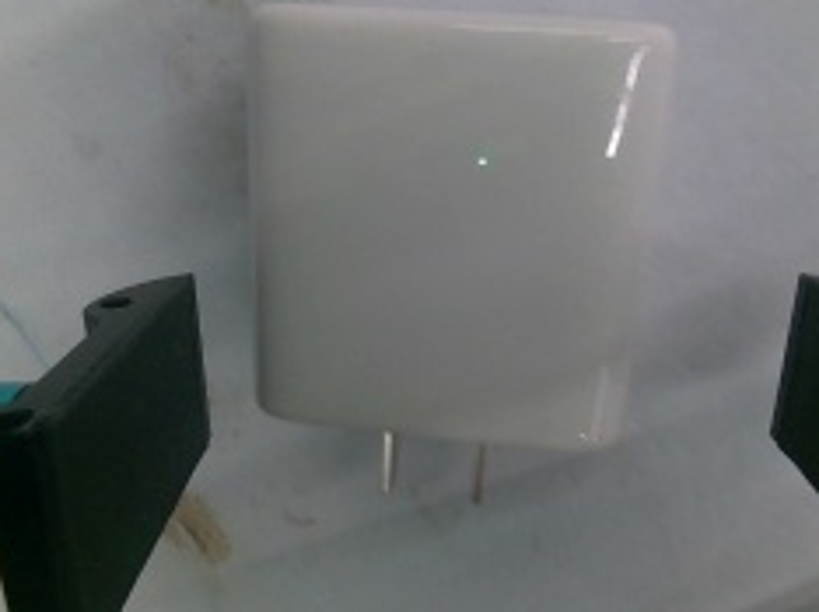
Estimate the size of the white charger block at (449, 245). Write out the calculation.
Actual span ≈ 5.3 cm
Edges: (437, 433), (465, 15)
Span in pixels = √((465 - 437)² + (433 - 15)²) = 419 px
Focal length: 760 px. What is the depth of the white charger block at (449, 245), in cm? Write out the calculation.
Distance = focal length × actual span / span in pixels = 760 × 5.3 / 419 = 9.6 cm
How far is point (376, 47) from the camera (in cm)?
8.9
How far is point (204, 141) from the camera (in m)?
0.112
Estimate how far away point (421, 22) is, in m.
0.088
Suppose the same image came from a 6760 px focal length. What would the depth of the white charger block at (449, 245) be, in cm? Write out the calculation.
Distance = focal length × actual span / span in pixels = 6760 × 5.3 / 419 = 85.5 cm
